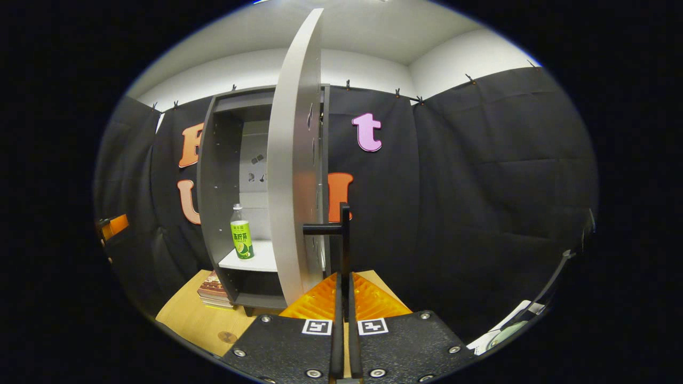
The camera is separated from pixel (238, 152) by 188 millimetres.
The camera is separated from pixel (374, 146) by 303 millimetres.
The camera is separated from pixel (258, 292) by 153 millimetres.
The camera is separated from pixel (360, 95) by 292 millimetres.
